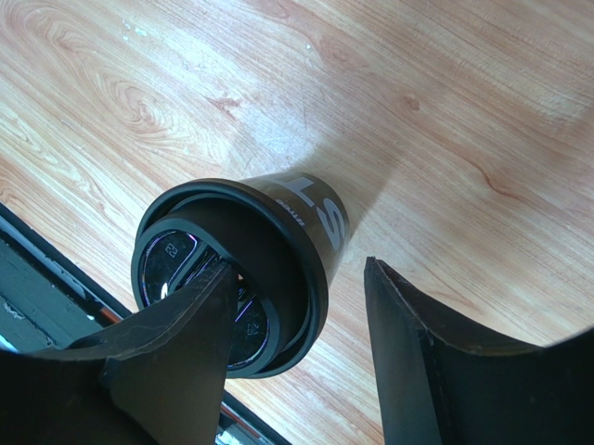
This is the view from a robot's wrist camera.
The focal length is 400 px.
> Point (109,244) from point (304,36), distance? (in cm) Answer in a sentence.
The 3D distance between point (109,244) and point (304,36) comes to 22.8 centimeters.
> Find the real distance, not the image one, between point (300,43) and point (559,338). (in cm) Answer in a sentence.
Taking depth into account, point (300,43) and point (559,338) are 21.2 centimeters apart.
> How far apart are point (279,260) and point (459,161) in real space, point to point? (in cm) Answer in a sentence.
A straight line from point (279,260) to point (459,161) would be 11.6 centimeters long.
> Please verify whether the lens is less than 28 centimeters from point (559,338).
Yep
> Distance of point (156,413) from the lens? (in cm) Answer in a sentence.
Point (156,413) is at a depth of 6.9 centimeters.
> Which is closer: point (109,244), point (279,260)? Answer in a sentence.
Of the two, point (109,244) and point (279,260), the one nearest the camera is point (279,260).
